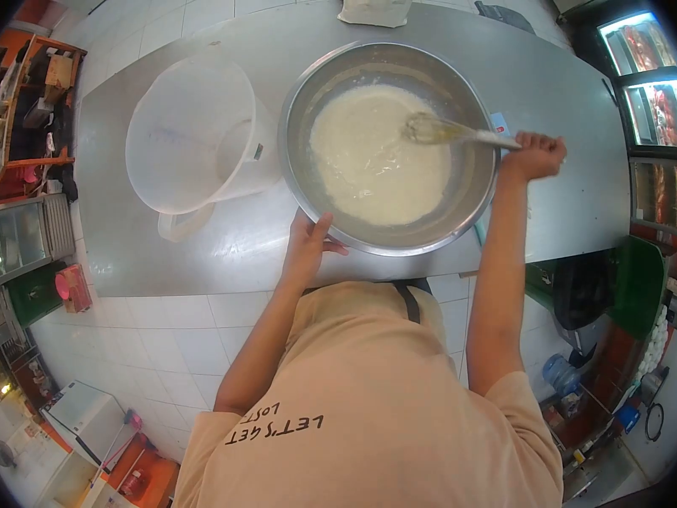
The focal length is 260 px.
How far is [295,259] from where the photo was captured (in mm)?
368

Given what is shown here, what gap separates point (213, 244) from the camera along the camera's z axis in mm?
540

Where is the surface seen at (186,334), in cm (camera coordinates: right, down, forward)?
(-101.6, 54.1, 146.6)

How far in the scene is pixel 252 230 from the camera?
53.2cm

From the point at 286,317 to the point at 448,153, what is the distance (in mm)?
447

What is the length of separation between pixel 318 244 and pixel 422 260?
379 mm

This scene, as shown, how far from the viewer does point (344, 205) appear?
1.649 feet

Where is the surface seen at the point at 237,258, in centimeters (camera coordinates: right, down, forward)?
(-22.3, 1.0, 54.6)

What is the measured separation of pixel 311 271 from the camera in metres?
0.38

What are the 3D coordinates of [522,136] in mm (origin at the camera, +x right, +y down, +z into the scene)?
(293, -186, 303)

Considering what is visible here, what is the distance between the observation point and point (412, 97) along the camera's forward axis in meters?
0.46

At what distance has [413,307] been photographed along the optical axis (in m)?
0.44

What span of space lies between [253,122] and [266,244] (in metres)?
0.33

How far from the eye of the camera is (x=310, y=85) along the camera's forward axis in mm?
360

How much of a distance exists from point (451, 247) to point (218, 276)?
602 millimetres

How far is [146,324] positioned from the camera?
56.96 inches

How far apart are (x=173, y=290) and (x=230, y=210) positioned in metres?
0.28
